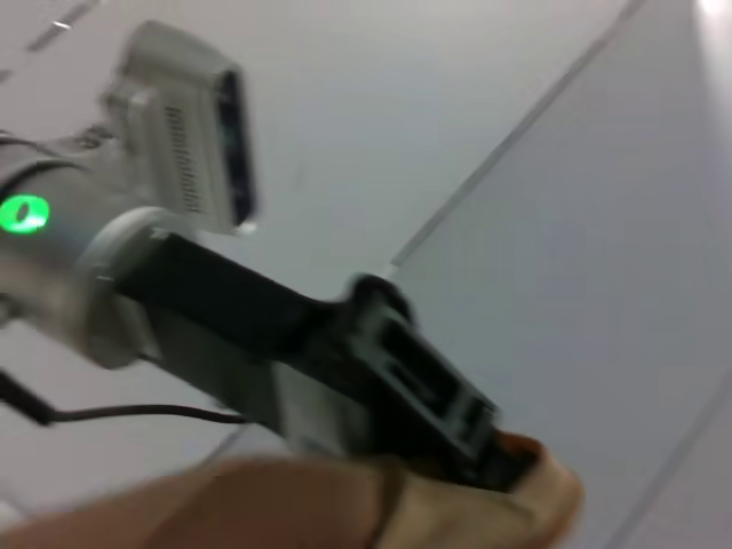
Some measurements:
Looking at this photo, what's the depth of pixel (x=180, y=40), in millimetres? Approximately 298mm.
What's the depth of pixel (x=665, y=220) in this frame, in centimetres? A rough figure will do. Approximately 66cm.
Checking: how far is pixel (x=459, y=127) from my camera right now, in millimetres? Approximately 819mm.
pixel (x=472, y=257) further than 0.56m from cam Yes.
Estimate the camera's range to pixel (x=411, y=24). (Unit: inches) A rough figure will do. Approximately 30in.
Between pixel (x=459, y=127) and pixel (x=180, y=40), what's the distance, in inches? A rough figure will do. Approximately 22in.
